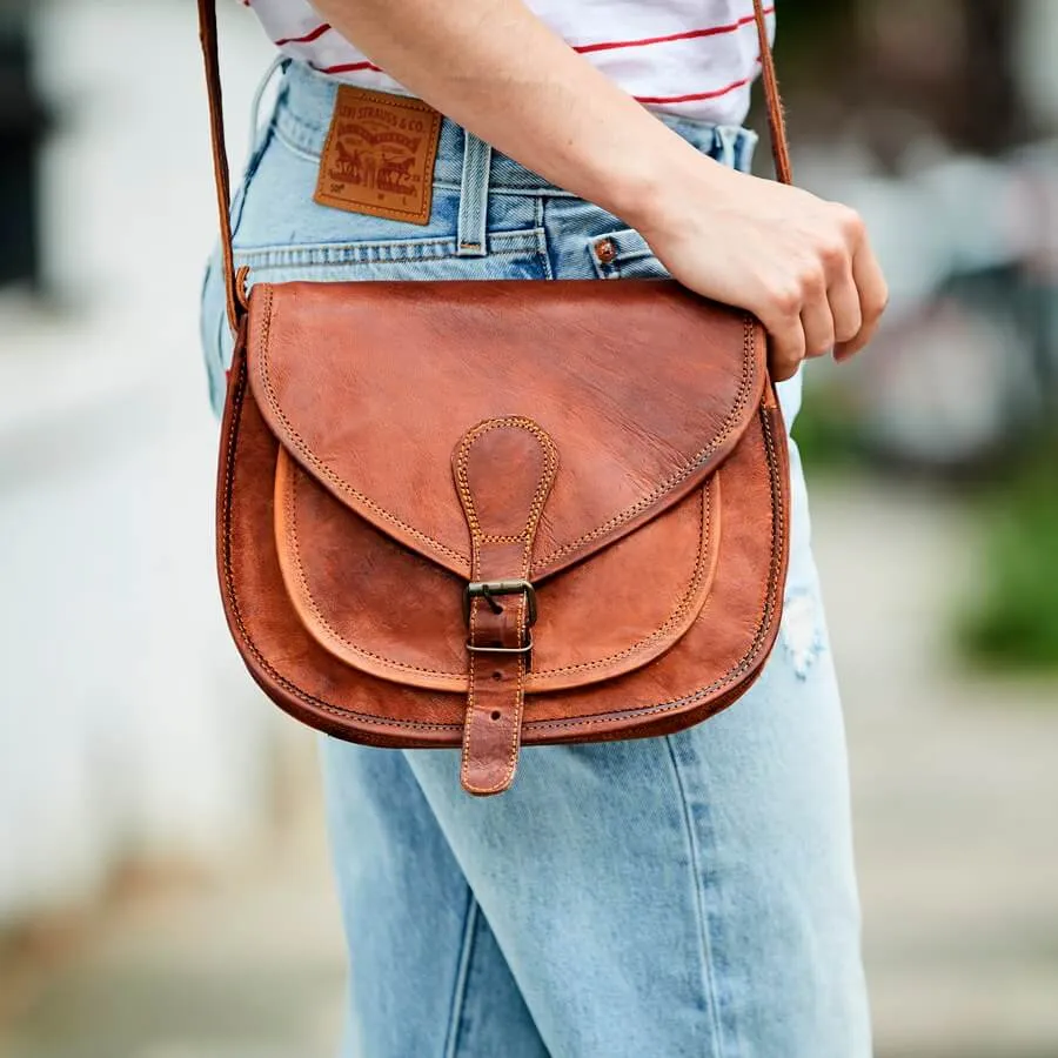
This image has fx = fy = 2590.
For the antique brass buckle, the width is 1.2 inches.
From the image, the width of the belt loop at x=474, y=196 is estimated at 0.5 inches.
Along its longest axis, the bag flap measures 8.7 inches.
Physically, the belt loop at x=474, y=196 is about 2.1 inches in length.
